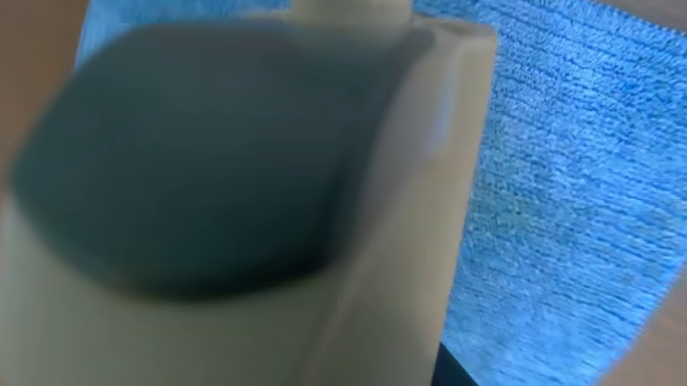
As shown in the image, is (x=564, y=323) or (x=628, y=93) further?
(x=564, y=323)

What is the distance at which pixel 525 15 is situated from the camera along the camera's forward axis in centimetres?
18.3

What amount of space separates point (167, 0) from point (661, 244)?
24.8cm

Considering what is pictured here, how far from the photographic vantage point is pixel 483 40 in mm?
187

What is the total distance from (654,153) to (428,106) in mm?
98

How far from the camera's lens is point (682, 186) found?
0.196 m

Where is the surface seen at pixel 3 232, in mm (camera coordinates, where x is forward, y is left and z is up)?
(242, 191, -22)

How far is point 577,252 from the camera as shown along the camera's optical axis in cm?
20.9

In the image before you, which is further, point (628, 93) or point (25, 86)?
point (25, 86)

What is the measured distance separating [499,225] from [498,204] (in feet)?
0.033

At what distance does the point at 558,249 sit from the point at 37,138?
0.868 feet

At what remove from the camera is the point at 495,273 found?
216mm

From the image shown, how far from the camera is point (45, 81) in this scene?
21.2cm

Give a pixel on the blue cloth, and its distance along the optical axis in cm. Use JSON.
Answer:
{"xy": [584, 211], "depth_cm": 20.4}

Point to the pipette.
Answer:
(243, 211)

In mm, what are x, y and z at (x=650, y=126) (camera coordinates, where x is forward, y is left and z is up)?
(190, -129, 28)

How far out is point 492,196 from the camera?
0.674 feet

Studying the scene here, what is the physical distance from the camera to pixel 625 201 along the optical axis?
20.0cm
